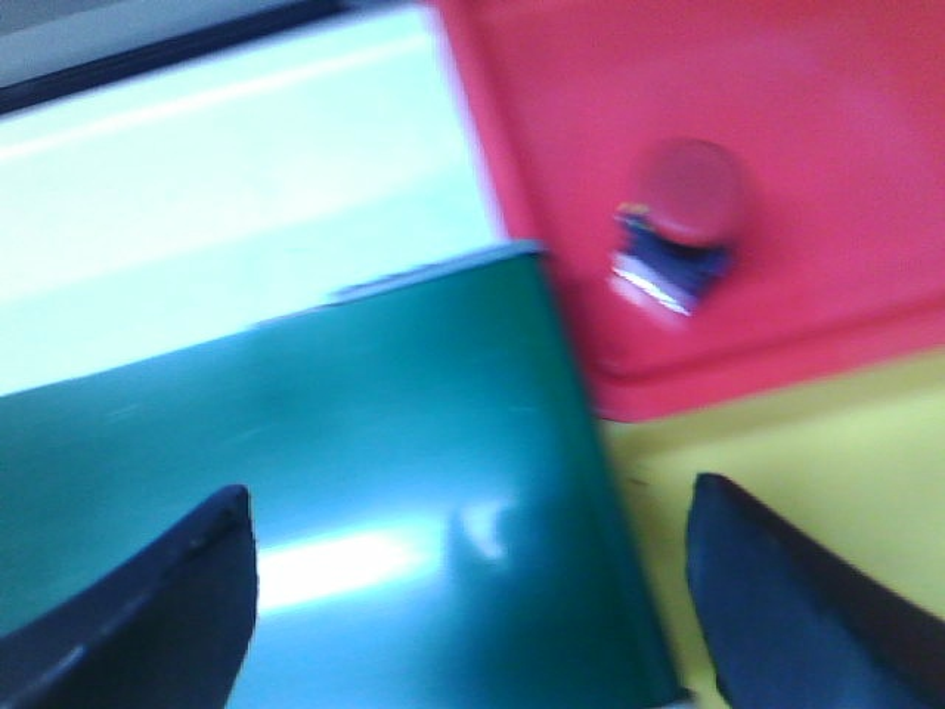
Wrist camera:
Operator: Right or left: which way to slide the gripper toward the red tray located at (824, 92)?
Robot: right
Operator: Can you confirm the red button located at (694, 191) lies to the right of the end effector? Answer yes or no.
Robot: yes
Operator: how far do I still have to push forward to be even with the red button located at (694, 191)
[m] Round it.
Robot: roughly 0.15 m
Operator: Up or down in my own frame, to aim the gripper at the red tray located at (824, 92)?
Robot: up
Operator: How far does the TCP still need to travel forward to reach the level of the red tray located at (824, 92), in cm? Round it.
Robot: roughly 26 cm
